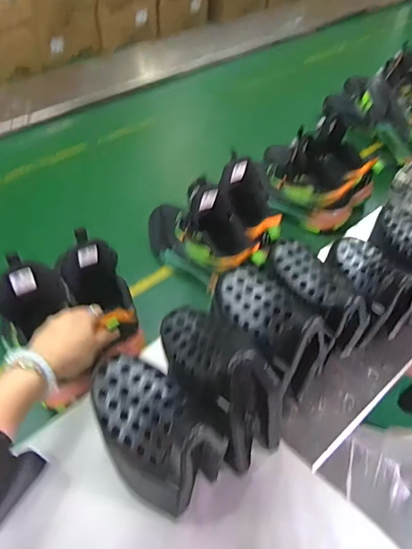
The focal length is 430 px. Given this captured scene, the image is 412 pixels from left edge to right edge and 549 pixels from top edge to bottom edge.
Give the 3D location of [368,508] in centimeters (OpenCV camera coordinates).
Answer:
(24.6, 35.5, 65.7)

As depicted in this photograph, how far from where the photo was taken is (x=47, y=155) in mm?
1059

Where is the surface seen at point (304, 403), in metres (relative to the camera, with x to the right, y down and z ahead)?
(0.133, 0.176, 0.588)

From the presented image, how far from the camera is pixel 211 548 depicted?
436 millimetres

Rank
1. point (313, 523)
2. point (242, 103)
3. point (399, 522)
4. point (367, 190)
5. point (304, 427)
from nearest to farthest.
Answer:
point (313, 523) < point (304, 427) < point (399, 522) < point (367, 190) < point (242, 103)

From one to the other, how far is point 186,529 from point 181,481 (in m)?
0.125

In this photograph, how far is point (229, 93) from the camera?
131.5cm

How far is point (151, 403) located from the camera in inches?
15.05

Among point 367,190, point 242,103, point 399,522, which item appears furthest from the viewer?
point 242,103

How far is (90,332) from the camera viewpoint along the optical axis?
515mm

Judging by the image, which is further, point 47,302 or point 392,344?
point 392,344

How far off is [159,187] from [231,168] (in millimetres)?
658

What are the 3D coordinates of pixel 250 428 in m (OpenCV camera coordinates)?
(0.045, 0.157, 0.442)

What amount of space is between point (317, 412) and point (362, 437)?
276 mm

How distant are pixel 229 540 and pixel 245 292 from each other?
26.6cm

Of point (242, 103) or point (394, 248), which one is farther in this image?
point (242, 103)

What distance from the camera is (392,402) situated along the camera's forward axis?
1.274 metres

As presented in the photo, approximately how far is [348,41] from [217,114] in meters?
0.602

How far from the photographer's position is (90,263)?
613mm

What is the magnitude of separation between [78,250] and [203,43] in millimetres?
1637

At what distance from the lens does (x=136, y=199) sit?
1.319 metres

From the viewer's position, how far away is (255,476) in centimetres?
47.7

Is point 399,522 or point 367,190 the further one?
point 367,190
